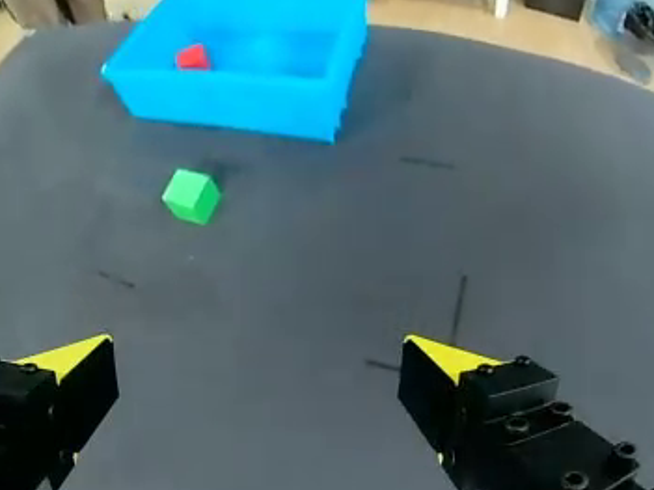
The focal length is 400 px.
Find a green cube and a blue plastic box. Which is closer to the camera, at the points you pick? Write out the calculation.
Green cube: pixel (190, 196), depth ≈ 29.8 cm
Blue plastic box: pixel (282, 38), depth ≈ 41.2 cm
Comparison: 29.8 < 41.2
Closer: green cube
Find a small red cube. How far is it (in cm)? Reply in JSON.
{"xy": [190, 60], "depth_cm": 37.8}
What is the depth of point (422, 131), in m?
0.316
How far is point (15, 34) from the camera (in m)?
2.599
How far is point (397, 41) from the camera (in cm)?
37.9
